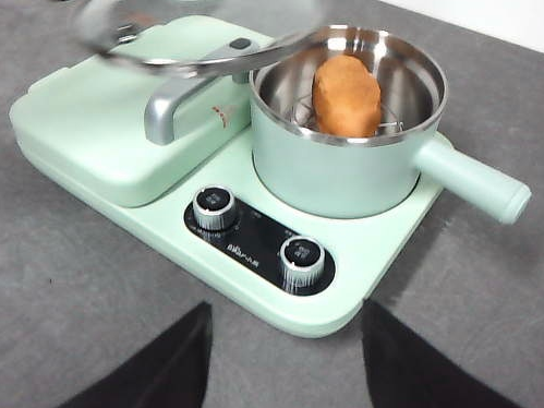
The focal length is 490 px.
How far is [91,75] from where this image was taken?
0.470m

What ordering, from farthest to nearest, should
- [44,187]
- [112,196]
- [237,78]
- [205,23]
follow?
[205,23] > [44,187] > [237,78] > [112,196]

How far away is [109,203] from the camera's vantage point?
406 mm

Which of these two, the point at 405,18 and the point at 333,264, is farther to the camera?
the point at 405,18

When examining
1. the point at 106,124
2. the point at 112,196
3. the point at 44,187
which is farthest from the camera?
the point at 44,187

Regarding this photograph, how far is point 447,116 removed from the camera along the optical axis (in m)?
0.573

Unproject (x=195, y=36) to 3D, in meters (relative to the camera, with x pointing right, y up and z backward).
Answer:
(-0.080, 0.175, -0.516)

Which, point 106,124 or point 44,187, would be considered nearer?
point 106,124

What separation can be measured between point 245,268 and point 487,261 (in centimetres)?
22.5

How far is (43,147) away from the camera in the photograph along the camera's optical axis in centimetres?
41.9

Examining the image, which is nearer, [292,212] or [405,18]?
[292,212]

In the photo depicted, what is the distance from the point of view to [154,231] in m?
0.388

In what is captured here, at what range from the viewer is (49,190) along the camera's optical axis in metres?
0.488

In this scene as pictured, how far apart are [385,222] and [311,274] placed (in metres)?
0.088

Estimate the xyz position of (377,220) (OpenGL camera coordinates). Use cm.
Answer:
(8.6, -1.4, -39.7)

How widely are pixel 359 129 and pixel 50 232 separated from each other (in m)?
0.291

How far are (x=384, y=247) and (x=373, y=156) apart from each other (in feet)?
0.251

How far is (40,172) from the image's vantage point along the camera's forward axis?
0.504 metres

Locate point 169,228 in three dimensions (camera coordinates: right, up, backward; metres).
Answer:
(-0.080, -0.019, -0.389)

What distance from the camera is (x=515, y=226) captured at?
1.523 feet

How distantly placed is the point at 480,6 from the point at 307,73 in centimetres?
40.4

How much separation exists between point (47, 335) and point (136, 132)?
0.573 ft

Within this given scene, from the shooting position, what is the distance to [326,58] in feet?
1.408
